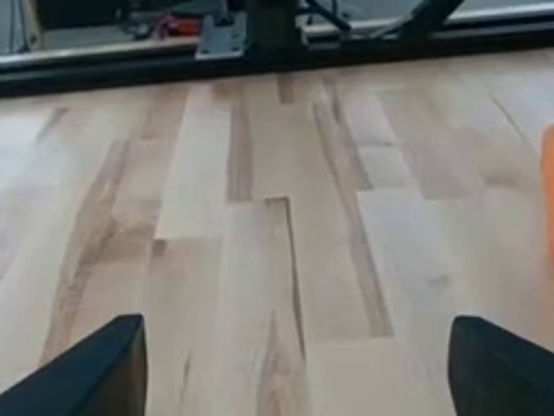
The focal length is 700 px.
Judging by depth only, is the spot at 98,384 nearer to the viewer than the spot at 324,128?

yep

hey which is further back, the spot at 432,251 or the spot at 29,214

the spot at 29,214

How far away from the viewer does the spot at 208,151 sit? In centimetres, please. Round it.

52 centimetres

